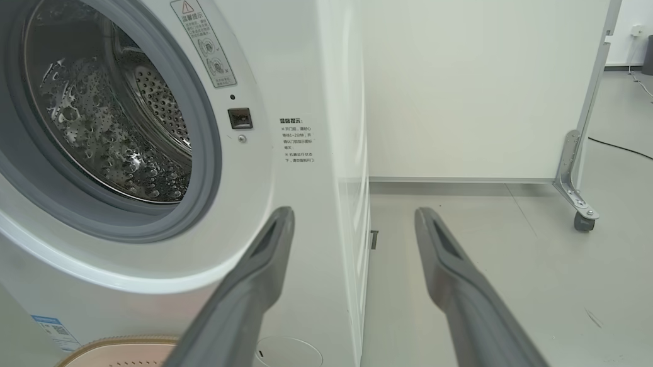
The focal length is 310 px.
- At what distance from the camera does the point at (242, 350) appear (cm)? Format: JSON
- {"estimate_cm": 6.3}
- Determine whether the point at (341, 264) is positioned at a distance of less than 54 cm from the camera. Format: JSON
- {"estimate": true}
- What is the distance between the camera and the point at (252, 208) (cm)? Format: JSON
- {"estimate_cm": 36.2}
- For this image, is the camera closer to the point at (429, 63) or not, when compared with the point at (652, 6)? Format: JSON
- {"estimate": true}
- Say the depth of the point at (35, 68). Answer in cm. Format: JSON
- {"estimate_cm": 44.9}
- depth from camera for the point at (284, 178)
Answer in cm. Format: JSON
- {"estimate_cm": 31.6}
